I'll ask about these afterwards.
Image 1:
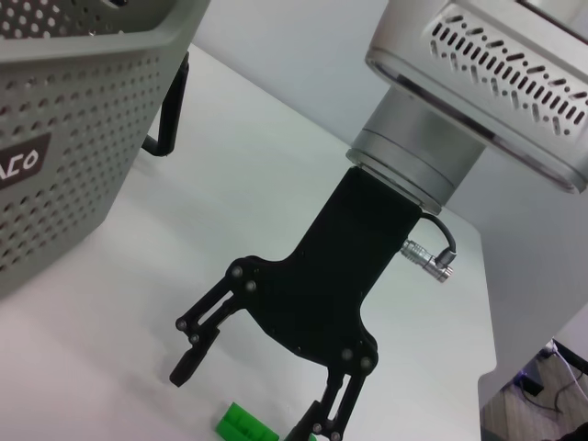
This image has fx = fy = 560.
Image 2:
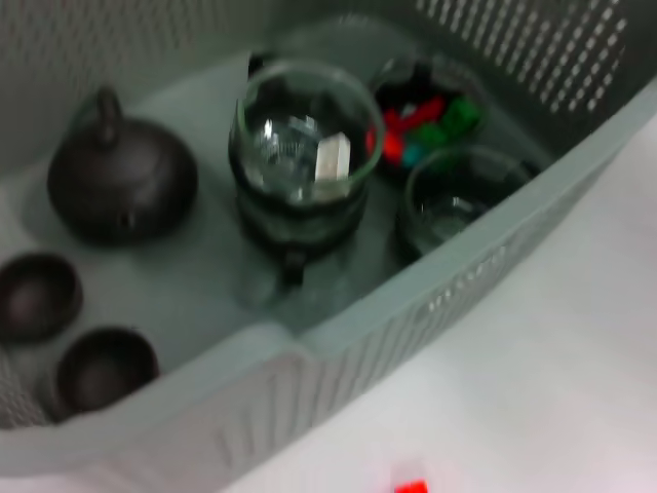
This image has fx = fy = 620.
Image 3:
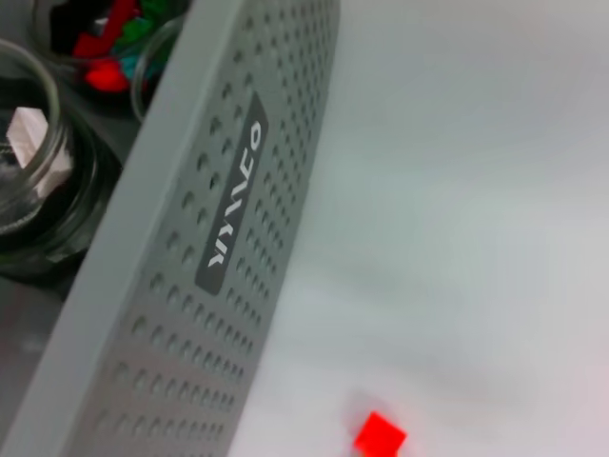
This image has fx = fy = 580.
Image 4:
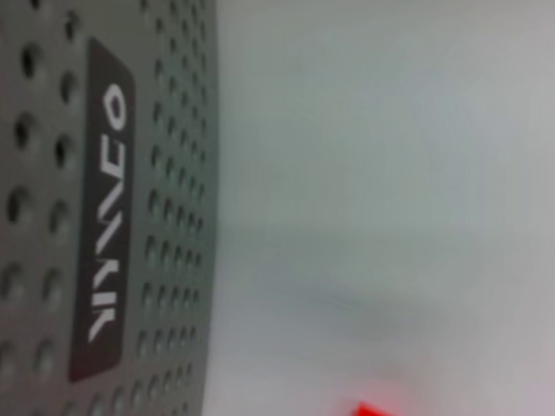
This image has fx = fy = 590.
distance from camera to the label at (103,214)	10.5 centimeters
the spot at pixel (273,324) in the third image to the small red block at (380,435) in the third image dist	6.4 centimeters
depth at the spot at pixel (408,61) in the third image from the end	40.4 centimeters
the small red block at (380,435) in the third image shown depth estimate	22.5 centimeters
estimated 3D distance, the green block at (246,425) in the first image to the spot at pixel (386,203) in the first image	13.8 centimeters
